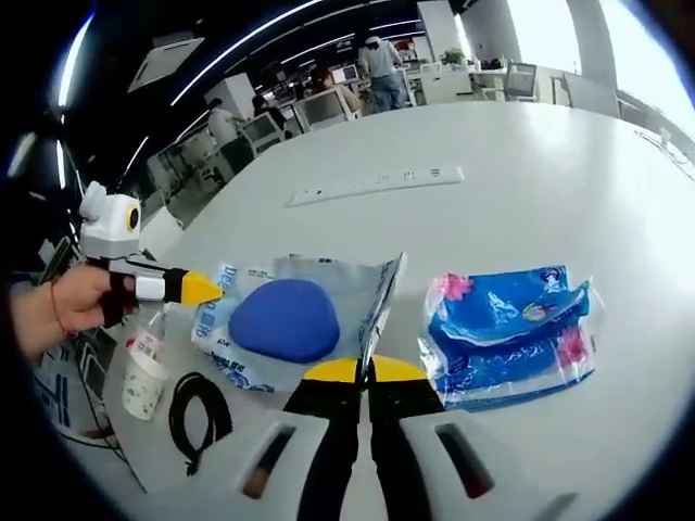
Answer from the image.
Input: Which of the surface at 427,373 and the surface at 497,102 is the camera farther from?
Output: surface at 497,102
Input: How far is the surface at 179,149 from where the picture was taken, in m? Just the number.
Output: 3.443
Input: How far does the camera sit from the surface at 210,243, in m? Just the number.
Output: 0.419
Input: Compare the depth of the surface at 200,325 and the surface at 185,246; which is closer to the camera?
Output: surface at 200,325
Input: In this picture, how far from the camera is the surface at 340,107, in m? Just the number.
Output: 1.796
